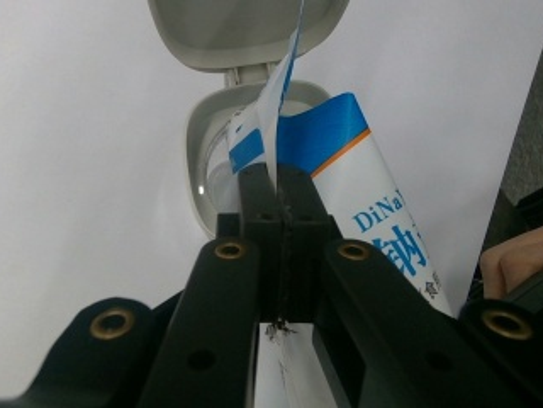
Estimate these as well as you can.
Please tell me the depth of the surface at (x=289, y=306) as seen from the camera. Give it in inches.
Depth: 3.5 in.
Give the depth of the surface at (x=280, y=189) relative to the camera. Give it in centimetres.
Depth: 10.5 cm.
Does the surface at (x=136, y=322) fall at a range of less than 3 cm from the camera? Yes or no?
No
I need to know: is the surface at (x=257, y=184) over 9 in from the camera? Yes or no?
No
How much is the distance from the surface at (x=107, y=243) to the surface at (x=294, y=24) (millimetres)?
My estimate is 186 mm.
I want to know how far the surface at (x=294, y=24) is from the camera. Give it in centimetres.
Approximately 15.7 cm.
